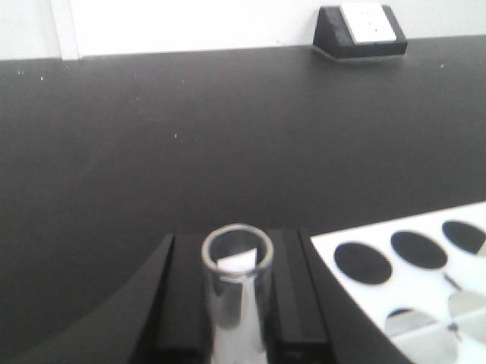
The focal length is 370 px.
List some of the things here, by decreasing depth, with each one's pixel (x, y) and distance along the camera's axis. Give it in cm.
1. black box: [332, 36], 66.4 cm
2. white rack with holes: [421, 279], 15.1 cm

